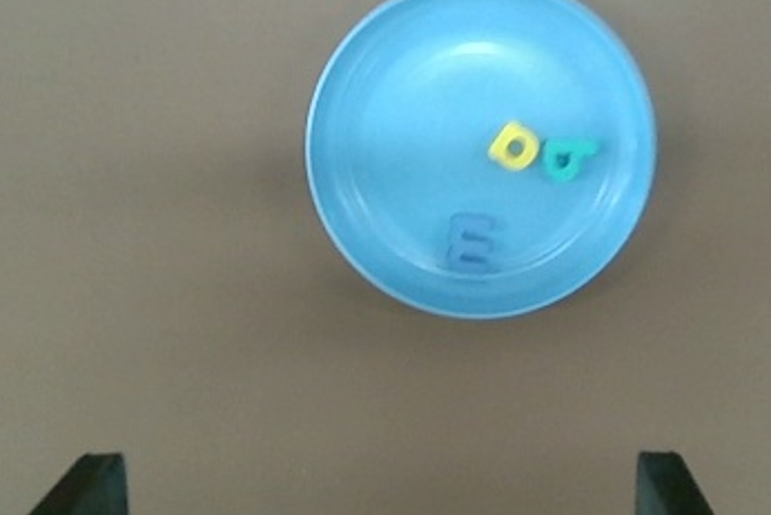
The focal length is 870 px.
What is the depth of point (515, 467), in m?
0.55
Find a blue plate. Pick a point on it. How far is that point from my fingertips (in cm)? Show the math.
Where the fingertips would meet: at (385, 472), depth ≈ 16.4 cm
Blue plate: at (480, 148), depth ≈ 50.9 cm
Forward = object depth − fingertip depth = 50.9 − 16.4 = 34.5 cm
Right of the fingertips ≈ 3.4 cm
Down from the fingertips ≈ -6.1 cm
Total distance = √(forward² + right² + down²) = √(34.5² + 3.4² + (-6.1)²) = 35.2 cm
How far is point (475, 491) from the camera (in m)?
0.55
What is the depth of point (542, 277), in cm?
51.0
